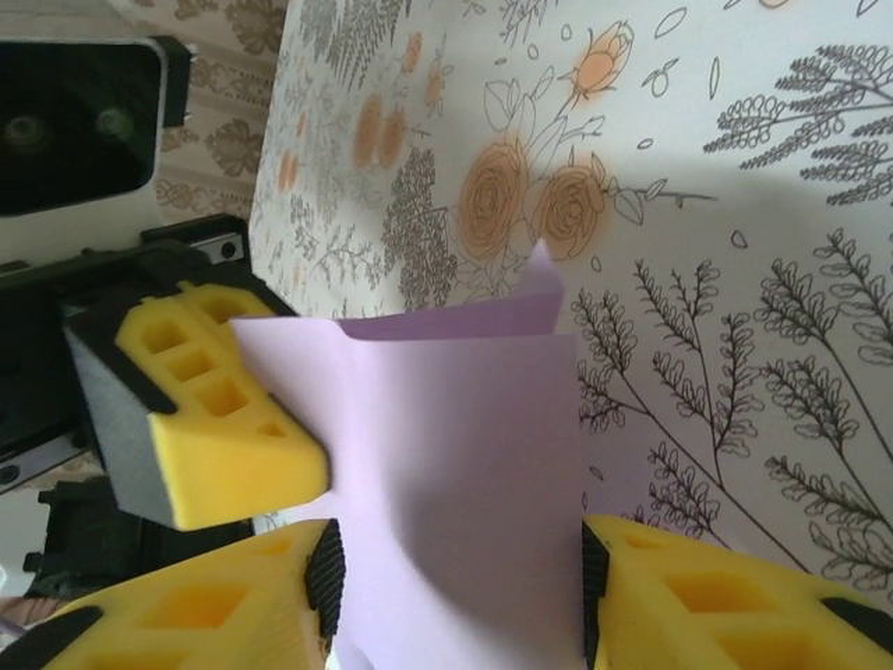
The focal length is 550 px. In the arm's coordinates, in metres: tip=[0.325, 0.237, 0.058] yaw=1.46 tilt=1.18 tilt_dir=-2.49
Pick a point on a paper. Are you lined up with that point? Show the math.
Paper: at (441, 411)
Spot straight below the gripper: (469, 541)
Offset right in the image: about 0.005 m (as if seen from straight overhead; perspective puts the point's pixel left of the landing spot)
Offset up in the image: about 0.021 m
Image right, in the arm's axes = (cos(yaw), sin(yaw)) = (cos(1.46), sin(1.46)) = (0.111, 0.994)
Image up, in the arm's axes = (-sin(yaw), cos(yaw)) = (-0.994, 0.111)
Move = offset right * image right + offset up * image up = 0.005 * (0.111, 0.994) + 0.021 * (-0.994, 0.111) = (-0.020, 0.007) m
New position = tip + move = (0.325, 0.237) + (-0.020, 0.007) = (0.305, 0.244) m
Length of the move = sqrt((-0.020)^2 + 0.007^2) = 0.021 m
Lined up (within 0.02 m)? 0.021 >= 0.02, so no
